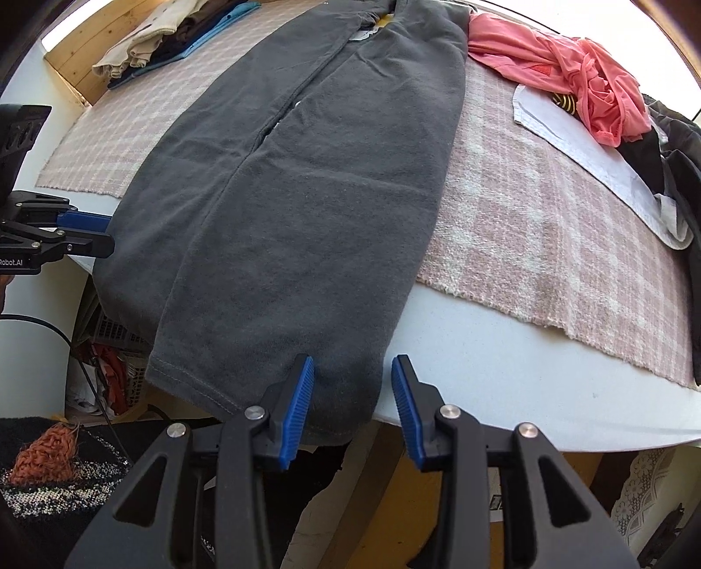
**Question:** What is the distance between the camera and the desk at x=504, y=372? Tell me briefly.
**Answer:** Along the camera's viewing axis, the desk at x=504, y=372 is 4.7 in out.

**Question:** What is the true 3D distance from the desk at x=504, y=372 to point x=511, y=233? Tell me briefly.
**Answer:** The distance separating the desk at x=504, y=372 and point x=511, y=233 is roughly 3.2 in.

**Question:** How far from point x=414, y=195 is point x=267, y=91? Tell me briefly.
**Answer:** Between point x=267, y=91 and point x=414, y=195, the distance is 6.1 in.

**Question:** Of point x=476, y=202 and point x=318, y=411, which has the smaller depth? Tell me briefly.
**Answer:** Of point x=476, y=202 and point x=318, y=411, nearest the camera position is point x=318, y=411.

**Question:** Does point x=199, y=386 sit beyond the 2 in mark from the camera?
**Answer:** yes

